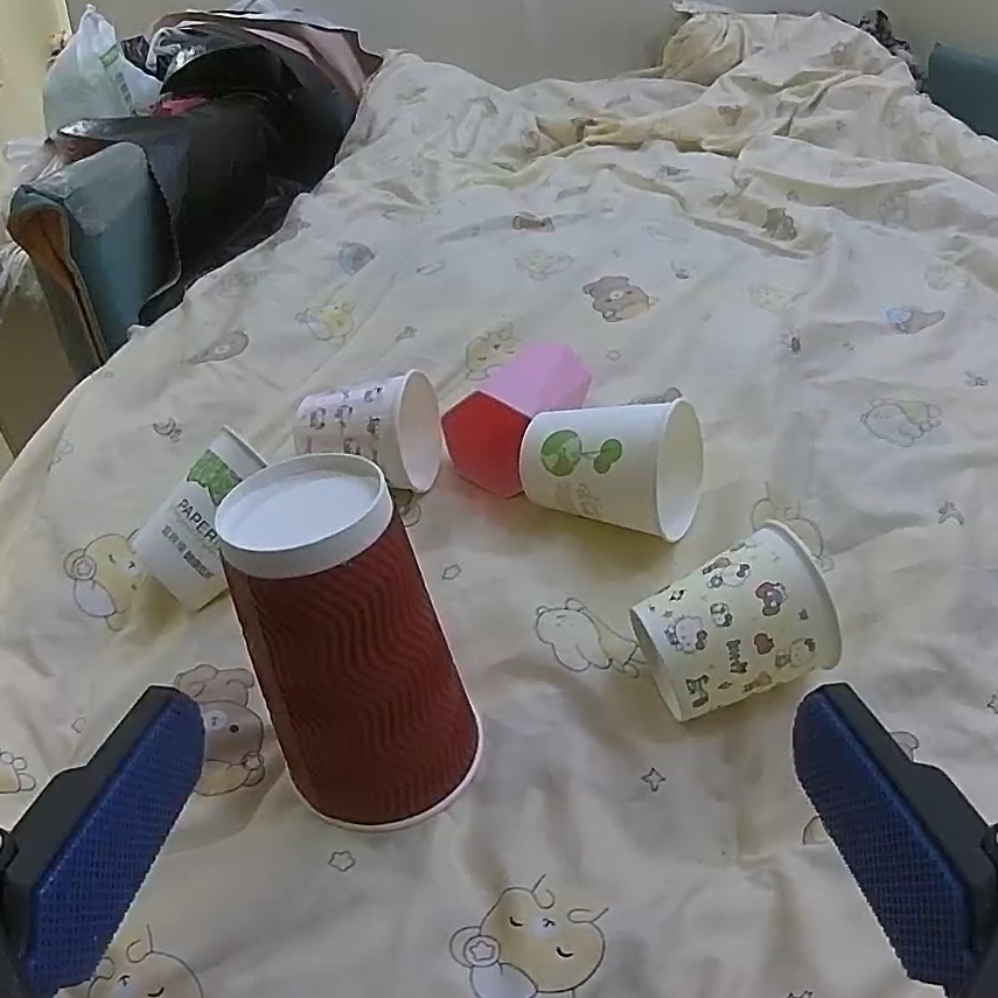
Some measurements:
Query: With view-space z negative in front of the camera, would the tall red ribbed cup at [348, 643] or the pink faceted cup at [510, 413] have a z of smaller magnitude? Select the pink faceted cup at [510, 413] or the tall red ribbed cup at [348, 643].
[a] the pink faceted cup
[b] the tall red ribbed cup
Result: b
Query: In 'from the camera, the green-leaf cup at [609, 462] is on the ___ of the tall red ribbed cup at [348, 643]', which option is incorrect, right or left?
[a] right
[b] left
Result: b
Query: Which side of the photo, bottom or top, should a crop start from so that the tall red ribbed cup at [348, 643] disappears before the pink faceted cup at [510, 413]?
[a] top
[b] bottom
Result: b
Query: If y coordinates were measured upward from the bottom edge of the photo, which of the green-leaf cup at [609, 462] or the tall red ribbed cup at [348, 643] would have the larger y?
[a] the green-leaf cup
[b] the tall red ribbed cup
Result: a
Query: Dragging both straight at the camera, does the tall red ribbed cup at [348, 643] reach it after the green-leaf cup at [609, 462]?
[a] yes
[b] no
Result: b
Query: Horizontally speaking, is the tall red ribbed cup at [348, 643] between the green-leaf cup at [609, 462] and the left edge of the image?
[a] yes
[b] no
Result: a
